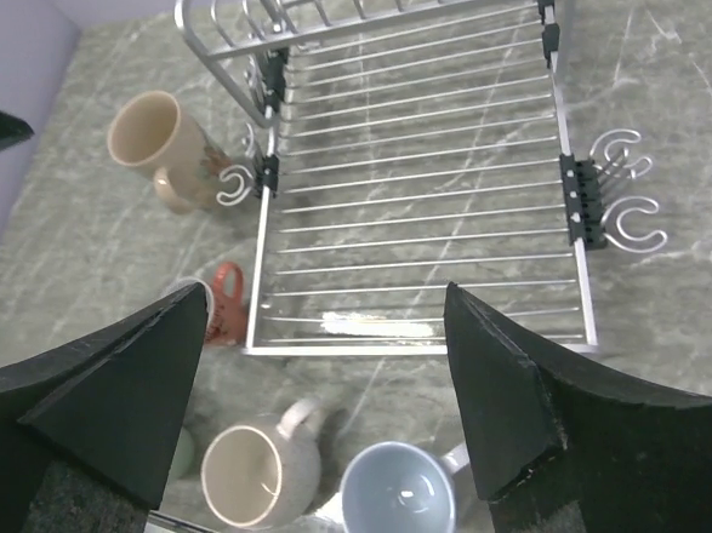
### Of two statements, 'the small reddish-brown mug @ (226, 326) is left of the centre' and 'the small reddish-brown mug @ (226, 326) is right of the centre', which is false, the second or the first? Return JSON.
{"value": "the second"}

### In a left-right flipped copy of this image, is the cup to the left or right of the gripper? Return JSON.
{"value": "right"}

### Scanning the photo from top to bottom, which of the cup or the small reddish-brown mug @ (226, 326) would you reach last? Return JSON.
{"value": "the cup"}

